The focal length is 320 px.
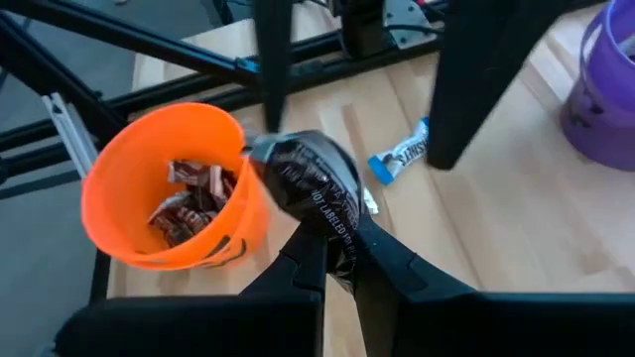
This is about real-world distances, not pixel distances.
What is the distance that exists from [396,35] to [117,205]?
371mm

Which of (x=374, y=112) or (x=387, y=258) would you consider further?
(x=374, y=112)

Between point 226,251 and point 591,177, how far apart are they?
0.354 meters

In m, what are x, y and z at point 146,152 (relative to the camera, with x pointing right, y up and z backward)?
(-0.166, 0.024, -0.315)

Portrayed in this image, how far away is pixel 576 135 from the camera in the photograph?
0.317 metres

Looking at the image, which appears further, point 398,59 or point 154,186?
point 398,59

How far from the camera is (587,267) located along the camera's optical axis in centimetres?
27.6

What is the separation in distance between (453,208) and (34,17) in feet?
1.408

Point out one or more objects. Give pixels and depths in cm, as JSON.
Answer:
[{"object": "orange cup", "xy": [164, 194], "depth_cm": 34.0}]

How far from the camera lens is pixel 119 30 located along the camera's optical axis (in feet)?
1.035

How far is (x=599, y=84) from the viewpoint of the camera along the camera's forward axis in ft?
0.869

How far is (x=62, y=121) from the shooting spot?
369 mm

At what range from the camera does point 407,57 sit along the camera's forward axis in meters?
0.419

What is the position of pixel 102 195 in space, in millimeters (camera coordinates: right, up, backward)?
(-187, -17, -281)

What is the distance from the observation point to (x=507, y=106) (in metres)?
0.365

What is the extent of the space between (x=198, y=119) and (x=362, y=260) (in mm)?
264

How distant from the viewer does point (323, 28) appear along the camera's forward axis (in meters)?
0.486

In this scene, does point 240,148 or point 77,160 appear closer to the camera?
point 240,148
